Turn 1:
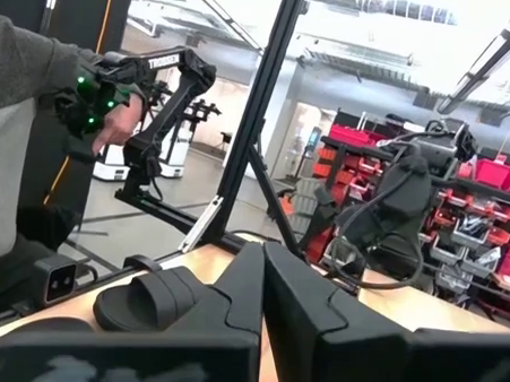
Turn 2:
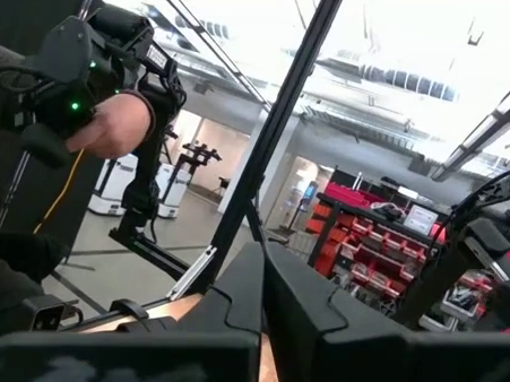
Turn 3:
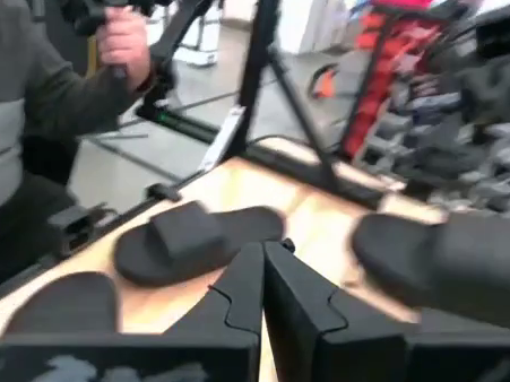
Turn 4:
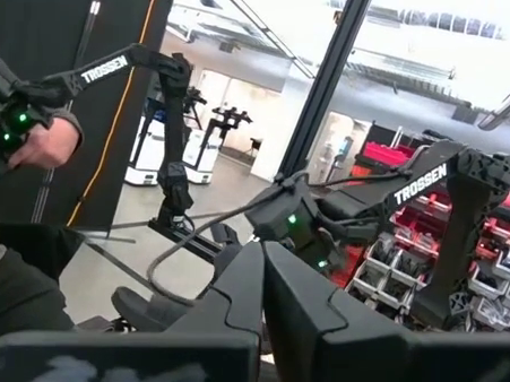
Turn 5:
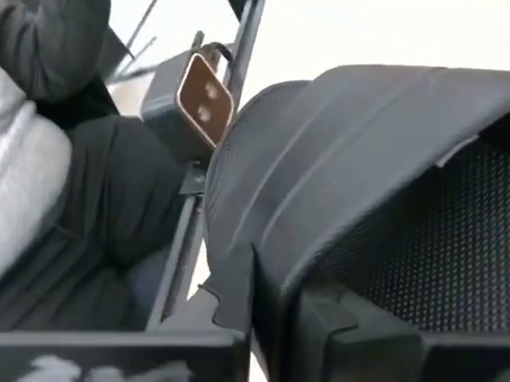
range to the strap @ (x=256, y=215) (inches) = 4.1
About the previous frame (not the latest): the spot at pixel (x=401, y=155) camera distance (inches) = 92.7
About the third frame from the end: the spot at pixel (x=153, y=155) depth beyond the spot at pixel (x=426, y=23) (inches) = 15.5
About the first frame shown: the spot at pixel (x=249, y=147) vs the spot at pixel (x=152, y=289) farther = spot at pixel (x=249, y=147)
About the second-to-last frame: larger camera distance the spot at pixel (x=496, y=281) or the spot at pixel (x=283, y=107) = spot at pixel (x=283, y=107)
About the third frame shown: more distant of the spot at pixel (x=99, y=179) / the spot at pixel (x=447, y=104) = spot at pixel (x=99, y=179)
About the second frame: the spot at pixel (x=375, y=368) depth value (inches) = 1.7
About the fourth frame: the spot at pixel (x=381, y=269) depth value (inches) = 85.5
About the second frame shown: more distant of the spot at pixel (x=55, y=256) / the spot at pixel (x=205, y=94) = spot at pixel (x=205, y=94)
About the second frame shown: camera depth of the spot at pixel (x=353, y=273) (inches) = 87.2
